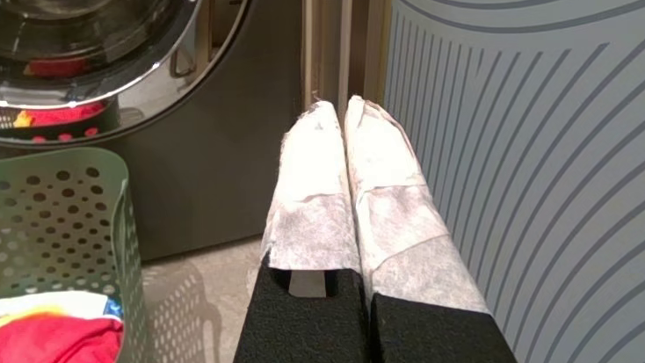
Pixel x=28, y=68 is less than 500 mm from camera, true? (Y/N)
N

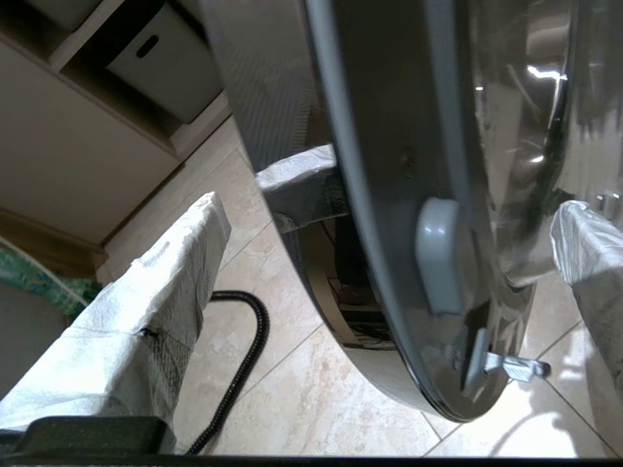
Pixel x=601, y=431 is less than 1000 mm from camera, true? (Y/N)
Y

